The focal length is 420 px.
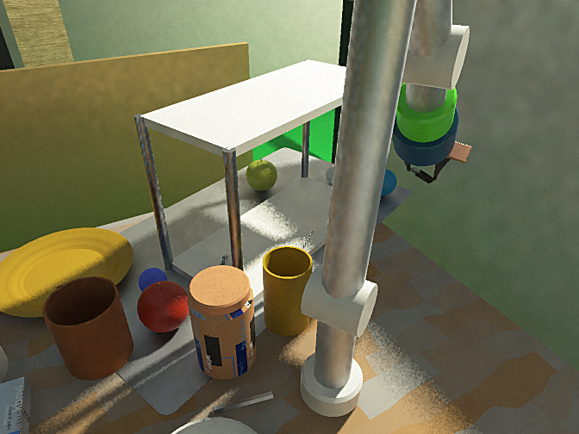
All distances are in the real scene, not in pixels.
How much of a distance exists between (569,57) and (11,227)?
4.070 ft

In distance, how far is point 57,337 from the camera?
486 mm

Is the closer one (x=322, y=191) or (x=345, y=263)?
(x=345, y=263)

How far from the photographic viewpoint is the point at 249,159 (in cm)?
132.6

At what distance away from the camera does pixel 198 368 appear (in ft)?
1.778

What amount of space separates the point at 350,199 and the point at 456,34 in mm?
178

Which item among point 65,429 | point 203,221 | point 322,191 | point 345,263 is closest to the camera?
point 345,263

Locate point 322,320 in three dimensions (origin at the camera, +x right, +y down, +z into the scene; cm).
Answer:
(3.3, 10.4, 42.1)

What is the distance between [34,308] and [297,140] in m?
2.242

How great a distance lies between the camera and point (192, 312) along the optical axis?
473 mm

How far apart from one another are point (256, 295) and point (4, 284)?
0.395 meters

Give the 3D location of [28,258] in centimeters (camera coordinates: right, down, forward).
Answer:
(-44.1, 7.1, 70.3)

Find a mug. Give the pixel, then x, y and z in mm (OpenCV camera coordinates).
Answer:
[92,338], at (-231, 143, 489)

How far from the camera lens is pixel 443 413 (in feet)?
1.629

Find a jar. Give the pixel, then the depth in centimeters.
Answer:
[222, 321], 46.4 centimeters

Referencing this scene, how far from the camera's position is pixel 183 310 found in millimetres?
569

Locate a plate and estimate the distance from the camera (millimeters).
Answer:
[56, 266], 696 millimeters

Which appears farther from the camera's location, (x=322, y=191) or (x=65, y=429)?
(x=322, y=191)

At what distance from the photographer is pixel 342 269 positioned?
38.9cm

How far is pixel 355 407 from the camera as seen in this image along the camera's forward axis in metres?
0.501
